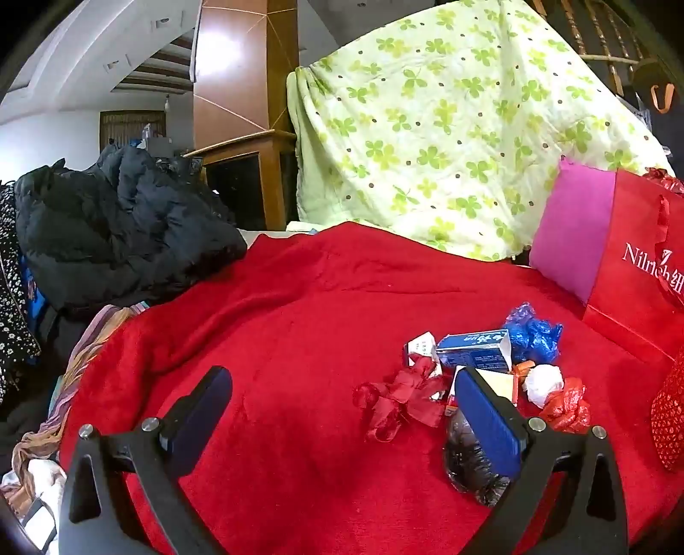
Which one is deeper in the image, the red blanket seen at x=278, y=320 or the red ribbon seen at x=402, y=397?
The red blanket.

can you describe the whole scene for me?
a red blanket is spread out in a room, with a small cluster of boxes, crumpled plastic and a red ribbon bow on its right side. dark clothes are piled on the left, and a pale cloth with a green floral print hangs at the back next to a pink cushion and a red bag. two dark gripper fingers reach in from the bottom.

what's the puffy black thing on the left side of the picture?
looks like a black puffer jacket

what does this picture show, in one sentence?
it shows a gripper facing a red blanket with a little pile of small boxes and crumpled wrappers on it, with clothes and fabric around the edges.

Say how far the surface at x=328, y=124 is from the red blanket seen at x=278, y=320.
80.7 cm.

Report the depth value at the white paper ball seen at x=543, y=382.
23.1 cm.

